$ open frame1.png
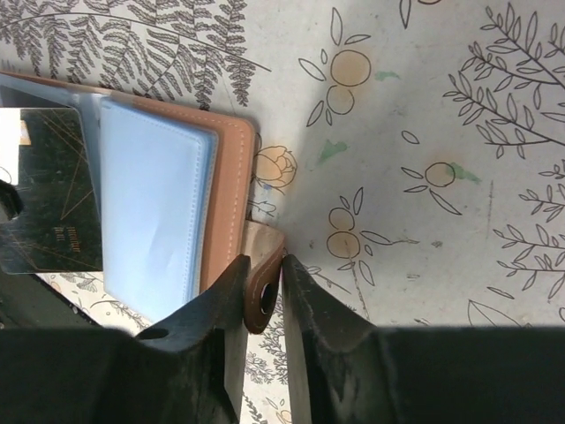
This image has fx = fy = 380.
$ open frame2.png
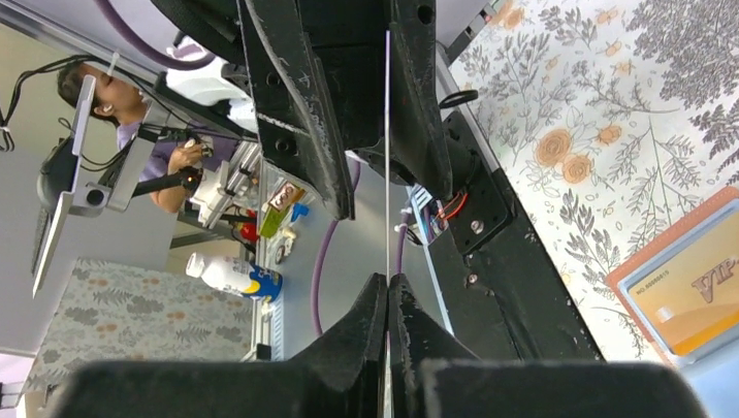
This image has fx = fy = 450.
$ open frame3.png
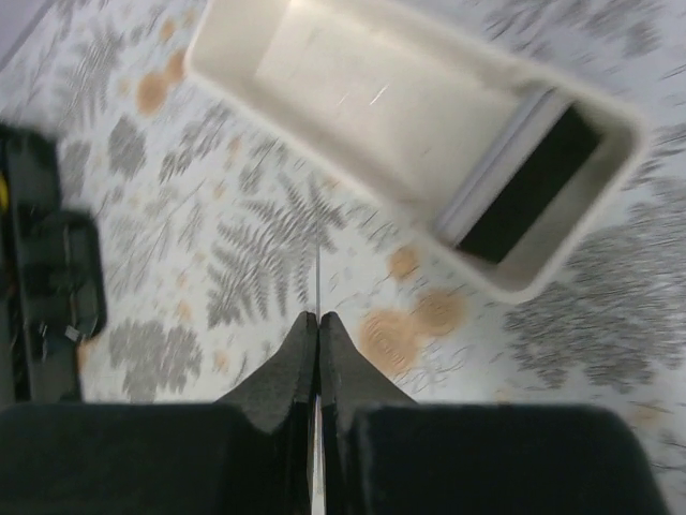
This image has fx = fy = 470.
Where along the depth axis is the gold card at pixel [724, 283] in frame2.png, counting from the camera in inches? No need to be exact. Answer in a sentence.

The distance from the camera to the gold card at pixel [724, 283] in frame2.png comes out to 10 in.

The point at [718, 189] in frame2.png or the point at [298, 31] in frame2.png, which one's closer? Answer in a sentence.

Of the point at [298, 31] in frame2.png and the point at [718, 189] in frame2.png, nearest the camera position is the point at [298, 31] in frame2.png.

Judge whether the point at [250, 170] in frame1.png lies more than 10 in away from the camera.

nope

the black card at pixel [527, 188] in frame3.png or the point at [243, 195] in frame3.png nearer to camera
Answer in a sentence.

Out of the black card at pixel [527, 188] in frame3.png and the point at [243, 195] in frame3.png, closest to the camera is the black card at pixel [527, 188] in frame3.png.

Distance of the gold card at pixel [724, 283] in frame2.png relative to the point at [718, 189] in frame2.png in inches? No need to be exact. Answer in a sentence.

The straight-line distance between the point at [718, 189] in frame2.png and the gold card at pixel [724, 283] in frame2.png is 3 in.

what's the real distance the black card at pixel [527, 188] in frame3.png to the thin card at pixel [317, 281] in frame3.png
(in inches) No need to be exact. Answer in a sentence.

Taking depth into account, the black card at pixel [527, 188] in frame3.png and the thin card at pixel [317, 281] in frame3.png are 6 in apart.

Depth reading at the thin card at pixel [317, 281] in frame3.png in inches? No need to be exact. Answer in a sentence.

The camera is separated from the thin card at pixel [317, 281] in frame3.png by 13 in.

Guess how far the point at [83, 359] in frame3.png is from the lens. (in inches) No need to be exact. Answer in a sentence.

Along the camera's viewing axis, the point at [83, 359] in frame3.png is 19 in out.

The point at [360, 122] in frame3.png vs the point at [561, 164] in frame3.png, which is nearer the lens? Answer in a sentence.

Comparing the point at [360, 122] in frame3.png and the point at [561, 164] in frame3.png, the smaller distance from the camera belongs to the point at [561, 164] in frame3.png.

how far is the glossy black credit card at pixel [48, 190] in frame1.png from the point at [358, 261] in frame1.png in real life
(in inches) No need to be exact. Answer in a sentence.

Going straight from the point at [358, 261] in frame1.png to the glossy black credit card at pixel [48, 190] in frame1.png covers 6 in.

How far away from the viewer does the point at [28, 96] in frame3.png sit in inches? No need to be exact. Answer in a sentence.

The estimated depth of the point at [28, 96] in frame3.png from the camera is 21 in.

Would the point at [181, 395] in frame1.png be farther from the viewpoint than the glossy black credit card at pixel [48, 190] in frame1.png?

nope

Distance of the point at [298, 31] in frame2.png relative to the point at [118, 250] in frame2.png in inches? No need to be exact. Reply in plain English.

Straight-line distance, the point at [118, 250] in frame2.png to the point at [298, 31] in frame2.png: 95 in.

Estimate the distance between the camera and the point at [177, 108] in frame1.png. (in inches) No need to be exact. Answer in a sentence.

The point at [177, 108] in frame1.png sits 6 in from the camera.

